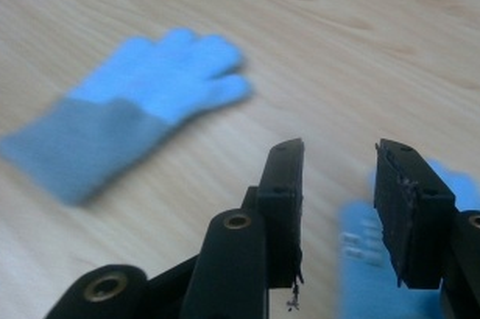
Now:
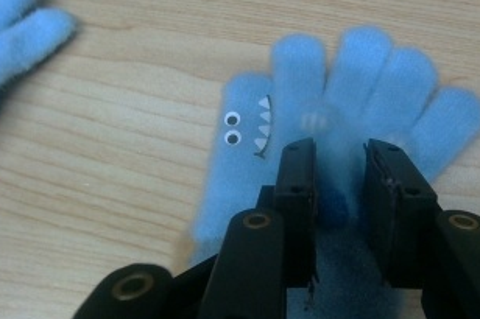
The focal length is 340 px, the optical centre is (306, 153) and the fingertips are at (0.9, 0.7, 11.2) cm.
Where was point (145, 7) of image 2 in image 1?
[297, 99]
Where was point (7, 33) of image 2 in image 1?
[212, 82]
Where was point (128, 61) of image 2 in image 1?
[271, 131]
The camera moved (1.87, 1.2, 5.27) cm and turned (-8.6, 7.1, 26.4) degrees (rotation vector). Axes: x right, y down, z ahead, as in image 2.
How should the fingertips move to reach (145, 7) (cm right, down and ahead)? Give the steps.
In image 1: (297, 99)
Lens distortion: small
Corrected for the turn = (297, 99) rotated by (8.6, -7.1, -26.4) degrees = (219, 66)
Parallax in x = 219 - 145 = 74 px
Pixels from centre = 219 - 306 = -87 px
Depth = (focal length * move right - pixels from centre * move ahead) / parallax = (340 * 1.87 - (-87) * 5.27) / 74 = (635.8 - (-458.49)) / 74 = 1094.29 / 74 = 14.8 cm
Right of the camera = (x - centre x) * depth / focal length = (145 - 306) * 14.8 / 340 = -7.0 cm
Down from the camera = (y - centre y) * depth / focal length = (7 - 153) * 14.8 / 340 = -6.4 cm
Offset = (right, down, depth) - fingertips = (-7.0, -6.4, 14.8) - (0.9, 0.7, 11.2) = (-7.9, -7.1, 3.6) cm
If I closed now, would that point be between the fingertips? no
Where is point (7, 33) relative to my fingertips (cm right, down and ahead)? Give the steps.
In image 1: (212, 82)
Lens distortion: small
Corrected for the turn = (212, 82) rotated by (8.6, -7.1, -26.4) degrees = (126, 88)
Parallax in x = 126 - 7 = 119 px
Pixels from centre = 126 - 306 = -180 px
Depth = (focal length * move right - pixels from centre * move ahead) / parallax = (340 * 1.87 - (-180) * 5.27) / 119 = (635.8 - (-948.6)) / 119 = 1584.4 / 119 = 13.3 cm
Right of the camera = (x - centre x) * depth / focal length = (7 - 306) * 13.3 / 340 = -11.7 cm
Down from the camera = (y - centre y) * depth / focal length = (33 - 153) * 13.3 / 340 = -4.7 cm
Offset = (right, down, depth) - fingertips = (-11.7, -4.7, 13.3) - (0.9, 0.7, 11.2) = (-12.6, -5.4, 2.1) cm
If I closed now, would that point be between the fingertips? no
